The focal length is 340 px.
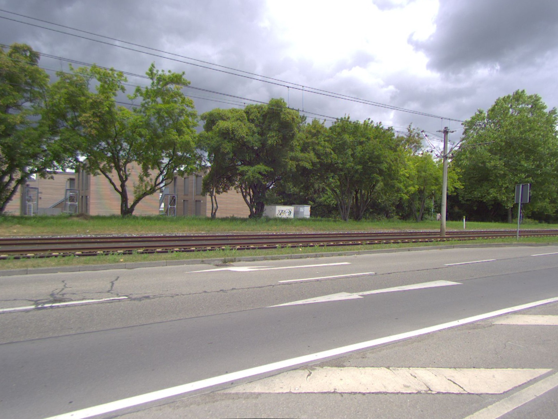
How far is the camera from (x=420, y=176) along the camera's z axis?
3343 centimetres

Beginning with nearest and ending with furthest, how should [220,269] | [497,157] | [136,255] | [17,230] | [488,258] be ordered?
[220,269] → [136,255] → [488,258] → [17,230] → [497,157]

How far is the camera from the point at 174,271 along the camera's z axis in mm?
7684

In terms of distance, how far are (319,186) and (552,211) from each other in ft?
204

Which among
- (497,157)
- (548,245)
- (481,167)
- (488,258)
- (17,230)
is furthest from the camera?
(481,167)

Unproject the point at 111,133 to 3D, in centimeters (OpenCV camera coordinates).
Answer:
(-939, -408, 1880)

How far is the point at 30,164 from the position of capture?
52.2ft

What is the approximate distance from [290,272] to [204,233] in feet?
33.5

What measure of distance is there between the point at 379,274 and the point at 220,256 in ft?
14.1

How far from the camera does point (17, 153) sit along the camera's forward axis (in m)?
14.8

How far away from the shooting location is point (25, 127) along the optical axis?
52.3 ft

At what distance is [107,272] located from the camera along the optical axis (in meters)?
7.43

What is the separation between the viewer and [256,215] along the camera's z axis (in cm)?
2362

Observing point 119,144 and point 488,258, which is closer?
point 488,258

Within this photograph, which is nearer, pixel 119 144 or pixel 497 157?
pixel 119 144

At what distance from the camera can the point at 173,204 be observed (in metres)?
47.3

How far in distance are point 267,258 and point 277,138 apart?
12181mm

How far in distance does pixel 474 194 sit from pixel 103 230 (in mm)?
49480

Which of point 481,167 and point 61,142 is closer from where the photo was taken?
point 61,142

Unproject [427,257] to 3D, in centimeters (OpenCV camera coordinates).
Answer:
(485, 152, 1149)

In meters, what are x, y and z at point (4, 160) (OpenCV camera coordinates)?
(-12.89, -2.20, 15.53)

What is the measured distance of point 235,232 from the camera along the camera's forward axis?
18456mm

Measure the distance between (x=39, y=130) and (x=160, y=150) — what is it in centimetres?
678
